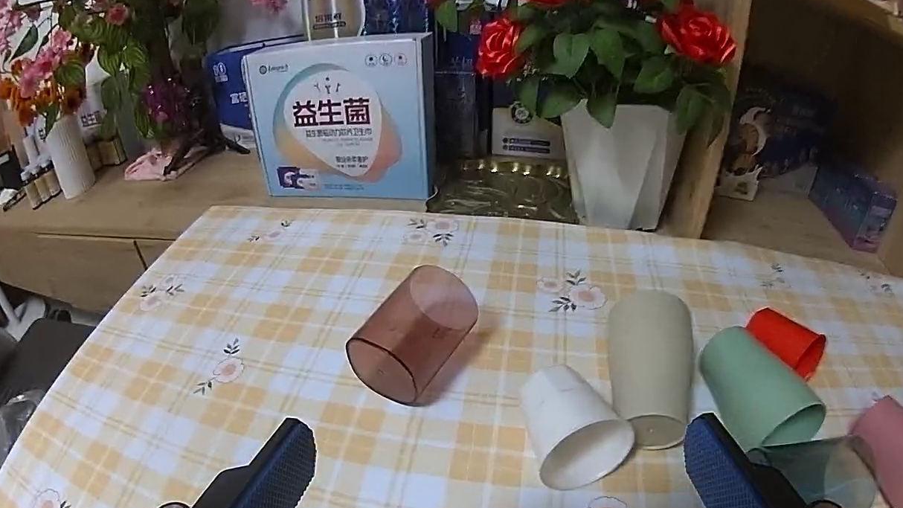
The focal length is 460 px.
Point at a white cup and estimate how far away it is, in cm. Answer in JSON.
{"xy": [584, 456], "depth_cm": 29.4}
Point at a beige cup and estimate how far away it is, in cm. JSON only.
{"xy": [650, 338], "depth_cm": 32.2}
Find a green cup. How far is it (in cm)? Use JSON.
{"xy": [766, 405], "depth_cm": 27.0}
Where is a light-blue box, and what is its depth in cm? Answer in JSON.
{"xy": [341, 110], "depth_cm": 58.5}
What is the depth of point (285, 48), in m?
0.541
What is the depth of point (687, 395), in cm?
30.1
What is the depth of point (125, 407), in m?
0.304
